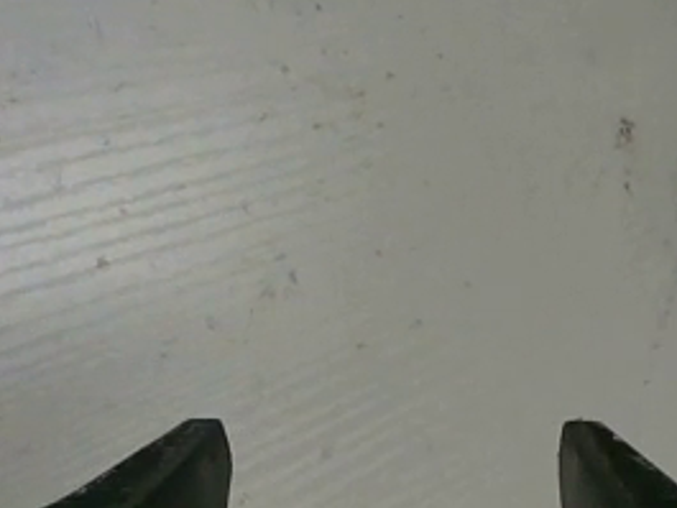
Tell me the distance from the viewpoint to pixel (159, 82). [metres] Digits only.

0.225

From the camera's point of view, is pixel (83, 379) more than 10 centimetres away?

yes

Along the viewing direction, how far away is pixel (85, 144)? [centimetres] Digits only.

21.3

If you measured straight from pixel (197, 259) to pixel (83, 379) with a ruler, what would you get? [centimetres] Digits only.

3.7

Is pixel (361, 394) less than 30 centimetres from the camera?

yes

